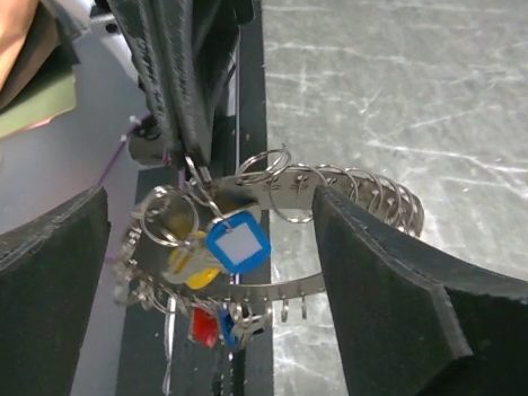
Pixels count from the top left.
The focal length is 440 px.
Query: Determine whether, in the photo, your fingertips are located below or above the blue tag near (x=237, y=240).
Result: above
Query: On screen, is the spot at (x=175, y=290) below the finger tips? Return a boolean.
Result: true
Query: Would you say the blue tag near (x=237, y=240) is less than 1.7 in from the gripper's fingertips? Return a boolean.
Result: true
